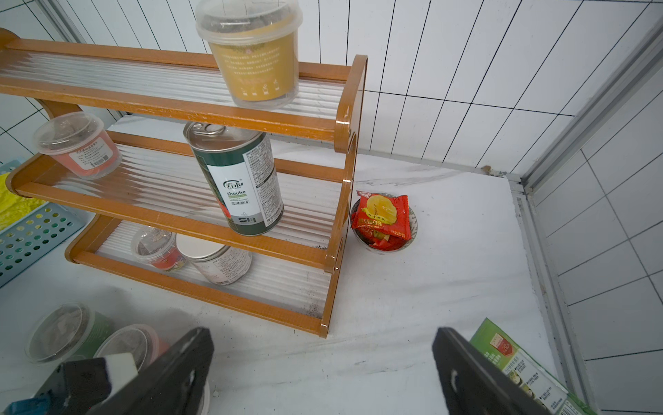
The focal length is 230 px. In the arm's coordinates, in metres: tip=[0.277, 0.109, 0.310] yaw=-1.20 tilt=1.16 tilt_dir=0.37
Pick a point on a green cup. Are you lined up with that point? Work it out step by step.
Green cup: pixel (64, 334)
Going straight down, the gripper lands at: (324, 393)
Offset right in the picture ≈ -0.363 m
Offset up in the picture ≈ 0.055 m
Picture right, in the arm's axes = (cos(yaw), sin(yaw)) = (cos(-1.20), sin(-1.20)) = (0.362, -0.932)
Picture up, in the arm's axes = (-sin(yaw), cos(yaw)) = (0.932, 0.362)
Move = offset right × picture right + offset up × picture up = -0.363 × (0.362, -0.932) + 0.055 × (0.932, 0.362) = (-0.080, 0.358) m
Target = tip + move = (0.277, 0.109) + (-0.080, 0.358) = (0.197, 0.467) m
Length of the move = √((-0.080)² + 0.358²) = 0.367 m
Lined up (within 0.02 m)? 0.367 ≥ 0.02, so no
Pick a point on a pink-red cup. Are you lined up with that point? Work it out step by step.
Pink-red cup: pixel (129, 345)
Going straight down, the gripper lands at: (324, 393)
Offset right in the picture ≈ -0.263 m
Offset up in the picture ≈ 0.043 m
Picture right, in the arm's axes = (cos(yaw), sin(yaw)) = (cos(-1.20), sin(-1.20)) = (0.362, -0.932)
Picture up, in the arm's axes = (-sin(yaw), cos(yaw)) = (0.932, 0.362)
Move = offset right × picture right + offset up × picture up = -0.263 × (0.362, -0.932) + 0.043 × (0.932, 0.362) = (-0.055, 0.261) m
Target = tip + move = (0.277, 0.109) + (-0.055, 0.261) = (0.222, 0.370) m
Length of the move = √((-0.055)² + 0.261²) = 0.267 m
Lined up (within 0.02 m)? 0.267 ≥ 0.02, so no
